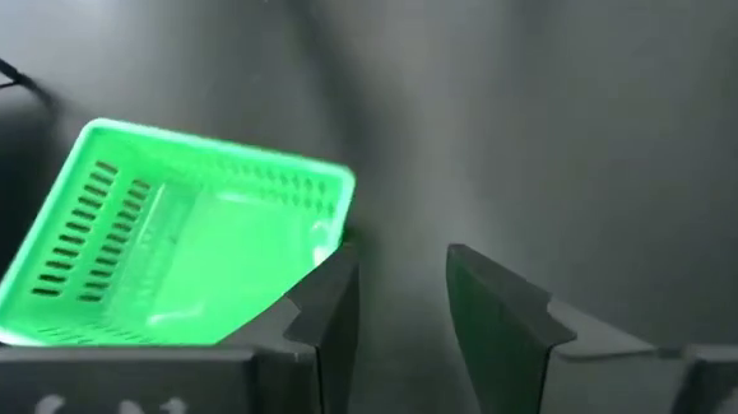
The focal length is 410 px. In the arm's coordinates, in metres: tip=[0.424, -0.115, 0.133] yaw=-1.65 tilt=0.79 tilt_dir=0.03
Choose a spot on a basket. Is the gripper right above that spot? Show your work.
Basket: pixel (173, 255)
Where the gripper would land: (412, 321)
Offset right in the picture: about -0.141 m
Offset up in the picture: about 0.039 m
Picture right, in the arm's axes = (cos(yaw), sin(yaw)) = (cos(-1.65), sin(-1.65)) = (-0.079, -0.997)
Picture up, in the arm's axes = (-sin(yaw), cos(yaw)) = (0.997, -0.079)
Move = offset right * picture right + offset up * picture up = -0.141 * (-0.079, -0.997) + 0.039 * (0.997, -0.079) = (0.050, 0.137) m
Goal = tip + move = (0.424, -0.115) + (0.050, 0.137) = (0.474, 0.022) m
Distance to move = sqrt(0.050^2 + 0.137^2) = 0.146 m
Lined up (within 0.02 m)? 0.146 >= 0.02, so no
